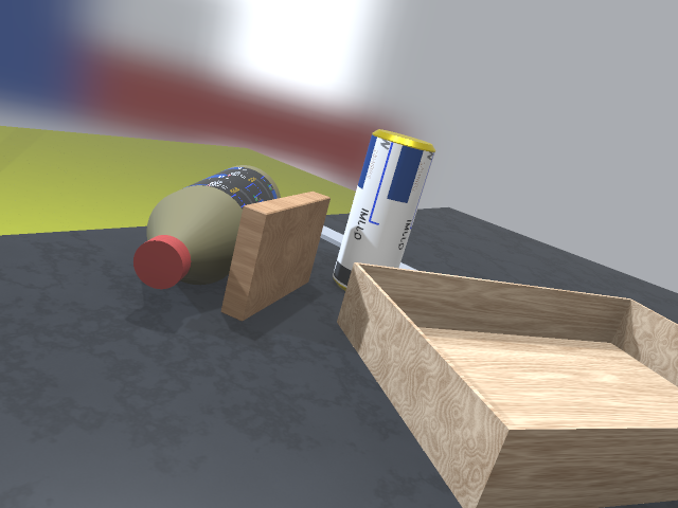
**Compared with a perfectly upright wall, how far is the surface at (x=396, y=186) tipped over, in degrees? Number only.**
0

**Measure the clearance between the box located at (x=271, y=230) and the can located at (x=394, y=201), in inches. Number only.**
1

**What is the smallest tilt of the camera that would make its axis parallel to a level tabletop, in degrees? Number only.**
17

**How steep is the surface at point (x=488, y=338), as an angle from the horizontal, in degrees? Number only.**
1

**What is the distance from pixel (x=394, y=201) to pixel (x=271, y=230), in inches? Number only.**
5

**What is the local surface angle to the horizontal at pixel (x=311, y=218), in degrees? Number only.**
90

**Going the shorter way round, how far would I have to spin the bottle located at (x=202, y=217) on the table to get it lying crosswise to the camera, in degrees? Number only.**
85

